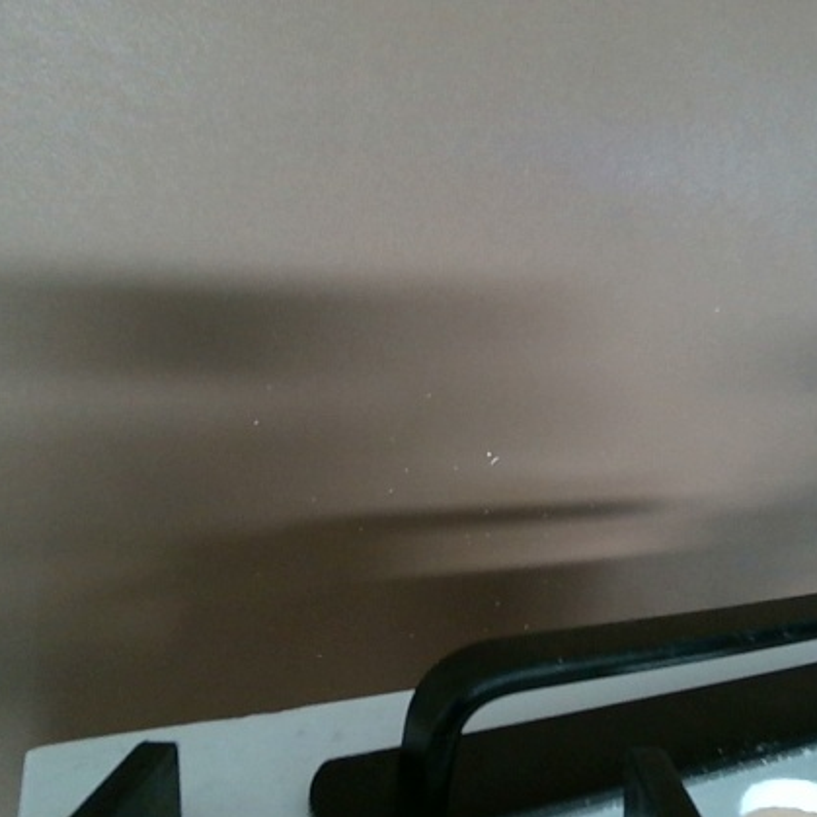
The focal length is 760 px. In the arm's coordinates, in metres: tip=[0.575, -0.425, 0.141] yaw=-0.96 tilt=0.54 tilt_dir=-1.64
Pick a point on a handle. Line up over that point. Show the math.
Handle: pixel (488, 671)
Where the gripper would land: (260, 500)
Gap right in the image ≈ 0.024 m
Gap up in the image ≈ 0.010 m, ignoring height (the point only appears below the landing spot because of the viewpoint)
Image right, in the arm's axes = (cos(yaw), sin(yaw)) = (cos(-0.96), sin(-0.96)) = (0.574, -0.819)
Image up, in the arm's axes = (-sin(yaw), cos(yaw)) = (0.819, 0.574)
Move = gap right · image right + gap up · image up = 0.024 · (0.574, -0.819) + 0.010 · (0.819, 0.574) = (0.022, -0.014) m
New position = tip + move = (0.575, -0.425) + (0.022, -0.014) = (0.597, -0.439) m
Distance to move = √(0.022² + (-0.014)²) = 0.026 m
Lined up to begin with (within 0.02 m)? 0.026 ≥ 0.02, so no
